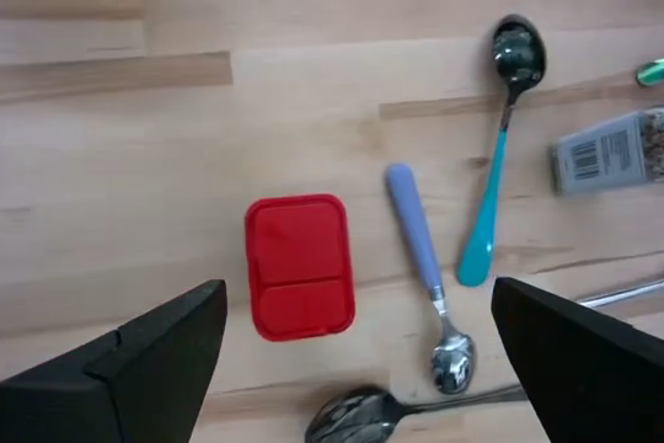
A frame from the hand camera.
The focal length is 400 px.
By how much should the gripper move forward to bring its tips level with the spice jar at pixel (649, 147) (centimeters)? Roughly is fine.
Approx. 12 centimeters

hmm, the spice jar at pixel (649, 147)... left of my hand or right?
Right

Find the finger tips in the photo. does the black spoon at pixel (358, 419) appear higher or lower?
Lower

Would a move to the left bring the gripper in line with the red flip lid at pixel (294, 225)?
Yes

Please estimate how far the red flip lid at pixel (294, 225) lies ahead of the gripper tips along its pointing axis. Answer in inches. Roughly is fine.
Approx. 3 inches

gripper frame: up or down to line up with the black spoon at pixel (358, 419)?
Down

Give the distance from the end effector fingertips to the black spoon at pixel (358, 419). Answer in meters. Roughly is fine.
Approx. 0.17 meters

